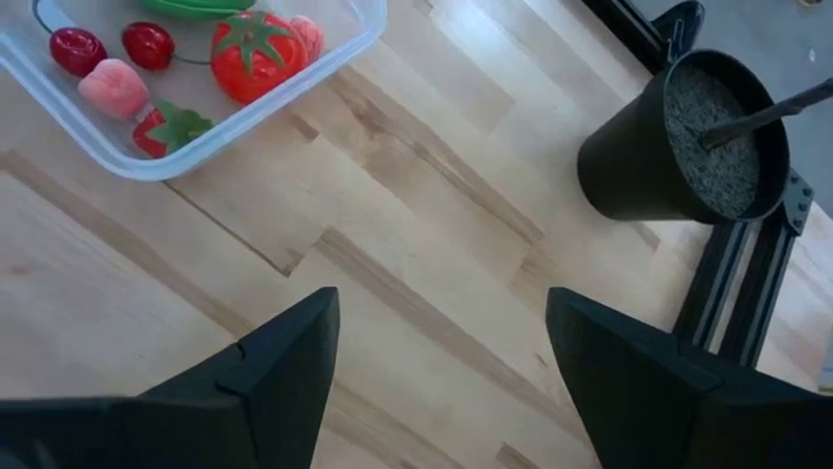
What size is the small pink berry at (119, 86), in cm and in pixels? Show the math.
Real size ≈ 2.7 cm
Edges: (97, 109), (134, 72)
Size in the image = √((134 − 97)² + (109 − 72)²) = 52 px
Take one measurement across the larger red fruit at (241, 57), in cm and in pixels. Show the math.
Real size ≈ 5.0 cm
Edges: (214, 75), (292, 27)
Size in the image = √((292 − 214)² + (75 − 27)²) = 92 px
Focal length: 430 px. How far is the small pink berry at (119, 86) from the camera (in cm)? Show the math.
Depth = focal length × real size ÷ size in the image = 430 × 2.7 ÷ 52 = 22.3 cm
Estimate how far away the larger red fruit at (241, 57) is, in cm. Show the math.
Depth = focal length × real size ÷ size in the image = 430 × 5.0 ÷ 92 = 23.4 cm
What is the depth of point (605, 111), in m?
0.376
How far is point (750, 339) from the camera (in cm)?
37.3
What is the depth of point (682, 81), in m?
0.289
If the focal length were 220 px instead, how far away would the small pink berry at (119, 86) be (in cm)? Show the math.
Depth = focal length × real size ÷ size in the image = 220 × 2.7 ÷ 52 = 11.4 cm
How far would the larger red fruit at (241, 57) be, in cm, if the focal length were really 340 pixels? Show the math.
Depth = focal length × real size ÷ size in the image = 340 × 5.0 ÷ 92 = 18.5 cm
